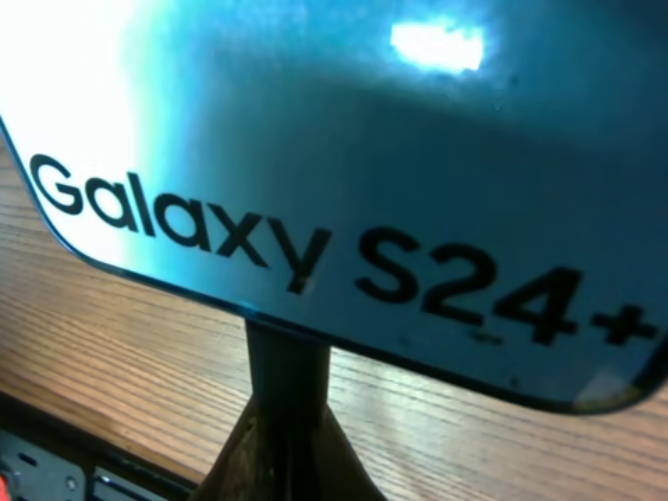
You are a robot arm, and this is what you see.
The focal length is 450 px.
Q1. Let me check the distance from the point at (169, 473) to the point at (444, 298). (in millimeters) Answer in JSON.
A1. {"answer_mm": 315}

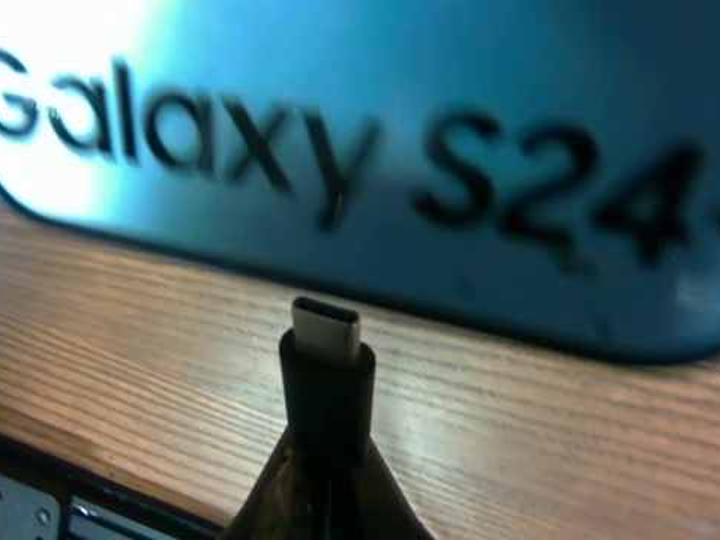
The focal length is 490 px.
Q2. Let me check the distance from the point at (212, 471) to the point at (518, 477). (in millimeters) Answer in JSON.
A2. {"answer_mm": 167}

